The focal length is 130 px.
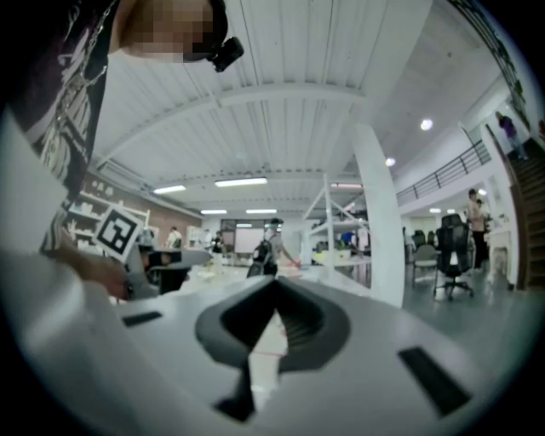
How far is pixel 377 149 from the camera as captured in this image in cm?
116.8

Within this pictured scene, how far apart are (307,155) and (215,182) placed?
2061 mm

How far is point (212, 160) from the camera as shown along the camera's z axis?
8.060 ft

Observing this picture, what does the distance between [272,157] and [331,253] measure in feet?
6.83

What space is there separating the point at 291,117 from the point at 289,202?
11.488ft

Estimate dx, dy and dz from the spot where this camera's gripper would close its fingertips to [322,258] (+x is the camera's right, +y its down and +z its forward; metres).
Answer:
(0.598, 0.543, 1.481)

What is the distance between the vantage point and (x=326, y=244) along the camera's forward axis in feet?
7.69

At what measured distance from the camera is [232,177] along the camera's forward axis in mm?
3091

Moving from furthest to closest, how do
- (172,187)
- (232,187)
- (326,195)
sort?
(232,187) → (172,187) → (326,195)

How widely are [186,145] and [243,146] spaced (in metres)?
1.12

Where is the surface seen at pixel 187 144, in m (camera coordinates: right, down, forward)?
(-1.667, -1.284, 1.912)

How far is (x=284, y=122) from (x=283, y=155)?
0.79m

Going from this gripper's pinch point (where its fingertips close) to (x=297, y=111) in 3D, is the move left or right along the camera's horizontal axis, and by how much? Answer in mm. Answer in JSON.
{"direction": "right", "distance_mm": 276}

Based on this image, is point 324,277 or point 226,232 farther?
point 226,232

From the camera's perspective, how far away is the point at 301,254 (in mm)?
5603

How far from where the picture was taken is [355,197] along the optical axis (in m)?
1.68

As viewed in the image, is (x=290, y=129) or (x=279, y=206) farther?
(x=279, y=206)

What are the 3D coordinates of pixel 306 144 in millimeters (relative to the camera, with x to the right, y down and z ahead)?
(522, -1231, 2082)

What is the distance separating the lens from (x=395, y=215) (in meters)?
0.98

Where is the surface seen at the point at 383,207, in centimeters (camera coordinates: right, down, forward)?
(101.7, -5.9, 102.0)

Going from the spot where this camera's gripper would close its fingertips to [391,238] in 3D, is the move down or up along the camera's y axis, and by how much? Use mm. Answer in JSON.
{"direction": "down", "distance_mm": 184}

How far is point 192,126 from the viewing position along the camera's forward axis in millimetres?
1549

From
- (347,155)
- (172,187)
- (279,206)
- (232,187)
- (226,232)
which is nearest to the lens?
(347,155)

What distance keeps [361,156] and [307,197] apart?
11.181 feet

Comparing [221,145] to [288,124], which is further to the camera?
[221,145]

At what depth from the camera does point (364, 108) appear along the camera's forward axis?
1057 millimetres

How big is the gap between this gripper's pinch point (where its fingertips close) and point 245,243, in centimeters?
607.3
